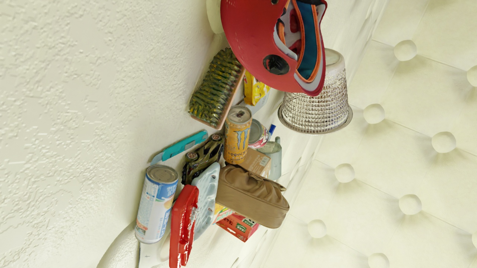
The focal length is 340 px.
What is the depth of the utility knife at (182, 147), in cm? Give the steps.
Opposite edges: (150, 162), (208, 133)
Actual span across the line of sight ~ 11.7 cm
Apparent span = sqrt((208 - 150)**2 + (162 - 133)**2) = 65 px
Depth = focal length * actual span / apparent span = 340 * 11.7 / 65 = 61.2 cm
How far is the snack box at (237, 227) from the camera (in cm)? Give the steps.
Opposite edges: (220, 220), (248, 238)
Actual span across the line of sight ~ 10.5 cm
Apparent span = sqrt((248 - 220)**2 + (238 - 220)**2) = 33 px
Depth = focal length * actual span / apparent span = 340 * 10.5 / 33 = 108.2 cm
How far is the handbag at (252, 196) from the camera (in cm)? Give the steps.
Opposite edges: (218, 178), (288, 210)
Actual span across the line of sight ~ 18.4 cm
Apparent span = sqrt((288 - 218)**2 + (210 - 178)**2) = 77 px
Depth = focal length * actual span / apparent span = 340 * 18.4 / 77 = 81.2 cm
